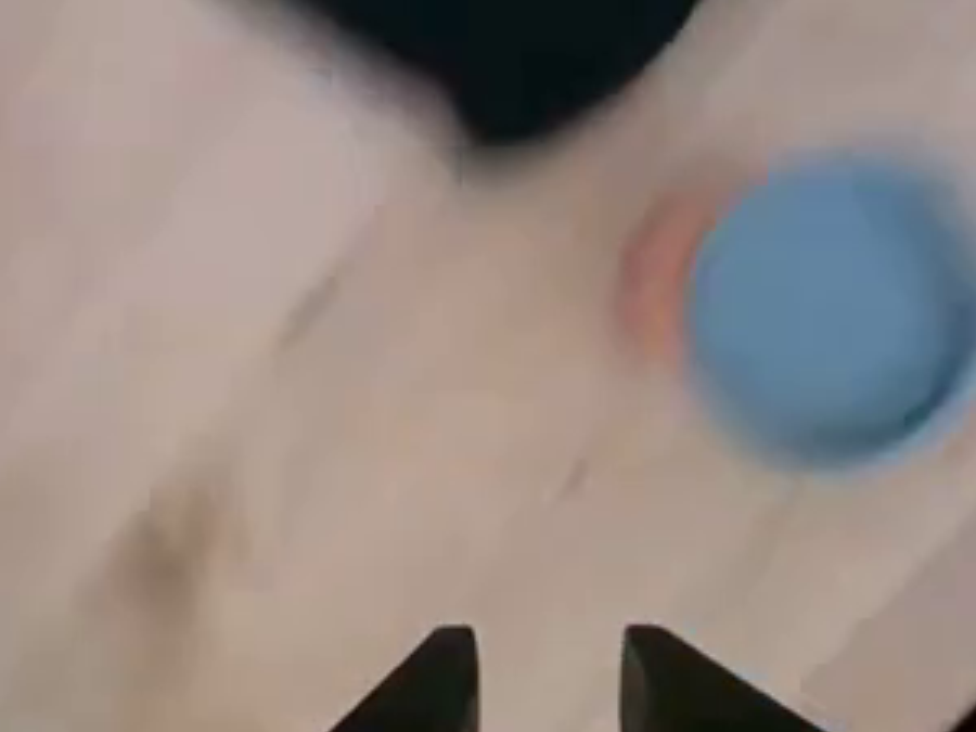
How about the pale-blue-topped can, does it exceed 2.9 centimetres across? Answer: yes
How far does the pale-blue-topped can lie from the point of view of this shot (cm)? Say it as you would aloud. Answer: twenty-one centimetres
